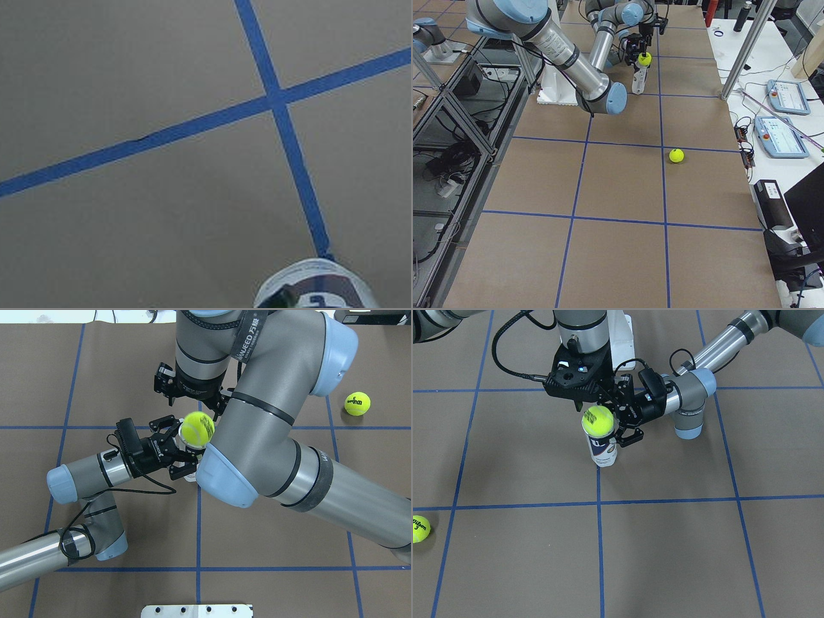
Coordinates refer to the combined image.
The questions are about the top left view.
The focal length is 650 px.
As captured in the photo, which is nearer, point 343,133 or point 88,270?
point 343,133

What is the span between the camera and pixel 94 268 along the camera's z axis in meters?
0.45

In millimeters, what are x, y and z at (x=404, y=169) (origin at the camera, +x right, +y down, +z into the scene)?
(127, 10, 416)

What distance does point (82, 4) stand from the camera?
1.478 ft

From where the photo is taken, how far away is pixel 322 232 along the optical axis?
1.397 feet

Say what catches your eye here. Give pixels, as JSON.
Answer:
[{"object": "holder", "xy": [320, 294]}]

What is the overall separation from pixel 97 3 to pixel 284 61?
0.14m

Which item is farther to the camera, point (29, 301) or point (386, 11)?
point (29, 301)

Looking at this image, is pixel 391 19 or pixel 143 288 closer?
pixel 391 19

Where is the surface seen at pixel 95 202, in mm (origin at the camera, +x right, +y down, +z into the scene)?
(-75, 32, 452)

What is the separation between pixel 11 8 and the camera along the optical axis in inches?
18.09

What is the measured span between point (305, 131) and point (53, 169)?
0.573ft

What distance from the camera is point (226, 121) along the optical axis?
43.5cm

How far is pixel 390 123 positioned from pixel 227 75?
11.1cm

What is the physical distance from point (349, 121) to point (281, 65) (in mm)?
57

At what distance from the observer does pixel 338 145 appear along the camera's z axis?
0.42 m

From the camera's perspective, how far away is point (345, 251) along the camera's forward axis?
0.42 m

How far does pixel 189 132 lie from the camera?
0.44 m
